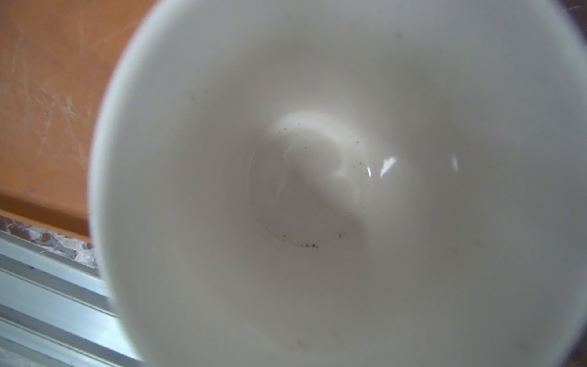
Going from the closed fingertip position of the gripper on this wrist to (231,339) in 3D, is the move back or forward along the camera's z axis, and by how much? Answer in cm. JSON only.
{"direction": "back", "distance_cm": 4.5}

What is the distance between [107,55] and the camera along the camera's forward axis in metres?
0.122

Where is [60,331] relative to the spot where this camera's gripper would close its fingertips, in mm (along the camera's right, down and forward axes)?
(-145, 39, 40)

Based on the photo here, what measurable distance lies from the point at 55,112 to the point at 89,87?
26 mm

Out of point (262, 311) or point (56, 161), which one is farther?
point (56, 161)

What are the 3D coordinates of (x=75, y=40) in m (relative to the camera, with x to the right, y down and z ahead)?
(-0.124, -0.080, 0.123)

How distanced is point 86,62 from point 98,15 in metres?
0.027

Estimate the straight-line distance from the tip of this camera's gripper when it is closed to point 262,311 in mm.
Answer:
39

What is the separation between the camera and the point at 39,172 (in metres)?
0.127

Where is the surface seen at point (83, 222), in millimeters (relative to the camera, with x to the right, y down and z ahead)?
(-123, 21, 125)

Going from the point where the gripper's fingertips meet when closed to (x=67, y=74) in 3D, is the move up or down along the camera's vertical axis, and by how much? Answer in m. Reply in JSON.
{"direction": "up", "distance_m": 0.113}

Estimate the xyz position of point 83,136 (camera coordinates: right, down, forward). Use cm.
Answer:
(-12.2, -2.7, 12.5)

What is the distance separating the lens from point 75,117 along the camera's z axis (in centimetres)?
12.5

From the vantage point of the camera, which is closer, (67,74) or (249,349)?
(249,349)

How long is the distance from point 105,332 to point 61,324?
0.030 m

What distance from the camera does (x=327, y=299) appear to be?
0.070 m

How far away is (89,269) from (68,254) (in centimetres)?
1.7

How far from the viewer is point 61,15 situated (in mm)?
123

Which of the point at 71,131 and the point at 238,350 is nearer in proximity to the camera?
the point at 238,350

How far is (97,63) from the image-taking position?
123 mm

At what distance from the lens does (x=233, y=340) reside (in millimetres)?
49

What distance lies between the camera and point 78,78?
4.87 inches

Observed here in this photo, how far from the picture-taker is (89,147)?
4.92 inches

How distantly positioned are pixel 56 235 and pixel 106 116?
15.6 centimetres

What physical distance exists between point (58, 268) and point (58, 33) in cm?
13.6
